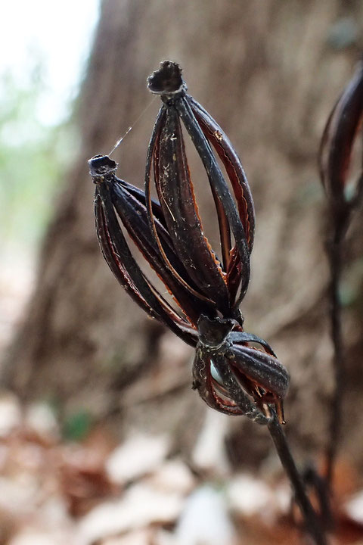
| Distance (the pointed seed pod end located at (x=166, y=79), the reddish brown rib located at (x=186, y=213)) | 2 cm. |
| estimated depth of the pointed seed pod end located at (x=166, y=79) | 10 cm. |
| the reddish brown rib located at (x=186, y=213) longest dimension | 3 cm. |
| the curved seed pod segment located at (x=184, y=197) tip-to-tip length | 4 cm. |
